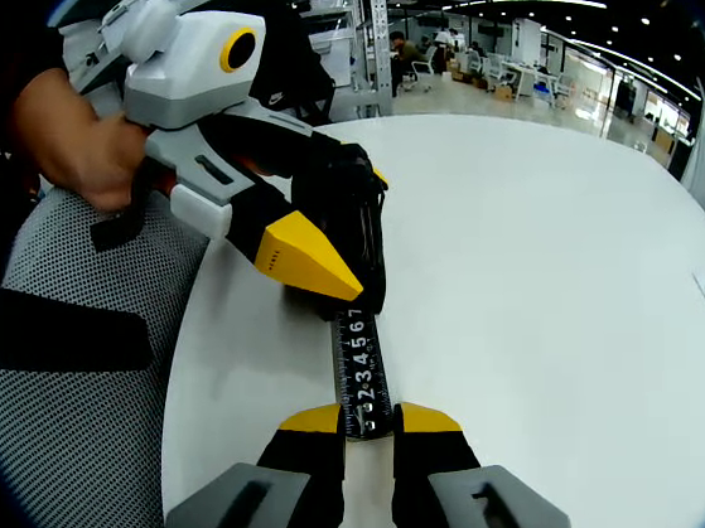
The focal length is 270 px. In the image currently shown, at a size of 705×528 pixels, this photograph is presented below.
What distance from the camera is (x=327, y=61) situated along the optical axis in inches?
37.51

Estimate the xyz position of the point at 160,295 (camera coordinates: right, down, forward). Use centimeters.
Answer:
(-17.1, 2.6, 19.2)

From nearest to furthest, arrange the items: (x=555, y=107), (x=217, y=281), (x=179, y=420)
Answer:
(x=179, y=420) → (x=217, y=281) → (x=555, y=107)

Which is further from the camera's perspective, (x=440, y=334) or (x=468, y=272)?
(x=468, y=272)

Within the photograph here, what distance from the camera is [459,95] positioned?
3104 millimetres

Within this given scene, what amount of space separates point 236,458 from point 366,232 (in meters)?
0.148

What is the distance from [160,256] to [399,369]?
0.745 ft

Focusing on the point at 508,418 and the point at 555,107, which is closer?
the point at 508,418

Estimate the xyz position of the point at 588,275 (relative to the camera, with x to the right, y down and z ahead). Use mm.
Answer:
(191, 7, 154)

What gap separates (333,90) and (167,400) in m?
1.105

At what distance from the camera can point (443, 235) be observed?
7.94 inches

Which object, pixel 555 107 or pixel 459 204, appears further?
pixel 555 107

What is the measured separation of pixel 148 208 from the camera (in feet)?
0.667

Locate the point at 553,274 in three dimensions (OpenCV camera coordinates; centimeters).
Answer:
(15.2, 0.6, 16.1)

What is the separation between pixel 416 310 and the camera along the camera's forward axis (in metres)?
0.162

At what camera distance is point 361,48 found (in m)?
1.072

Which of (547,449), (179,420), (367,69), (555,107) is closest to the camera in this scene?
(547,449)

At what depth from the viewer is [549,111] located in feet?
9.082

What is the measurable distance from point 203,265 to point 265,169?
0.351ft

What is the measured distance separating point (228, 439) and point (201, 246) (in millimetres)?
197

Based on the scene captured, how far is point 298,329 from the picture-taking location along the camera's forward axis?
0.165 m

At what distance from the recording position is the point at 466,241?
0.194 m

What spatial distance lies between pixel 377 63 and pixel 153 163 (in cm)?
101.4
